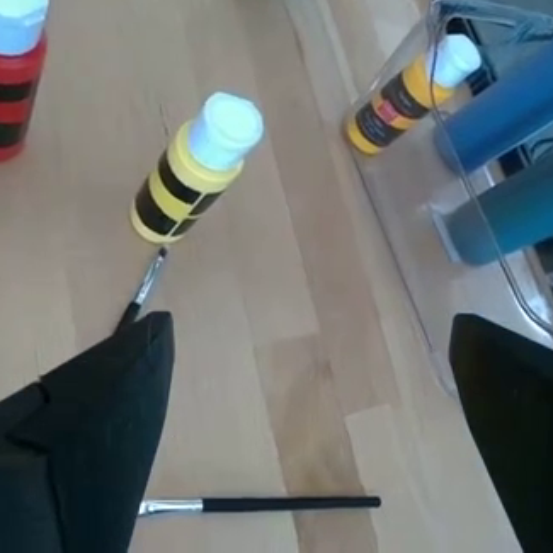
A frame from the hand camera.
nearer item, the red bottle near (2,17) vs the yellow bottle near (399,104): The red bottle.
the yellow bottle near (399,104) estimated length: 4.0 inches.
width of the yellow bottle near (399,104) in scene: 1.3 inches.
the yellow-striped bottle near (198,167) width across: 1.2 inches.
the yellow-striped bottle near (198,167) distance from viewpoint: 9.5 inches.
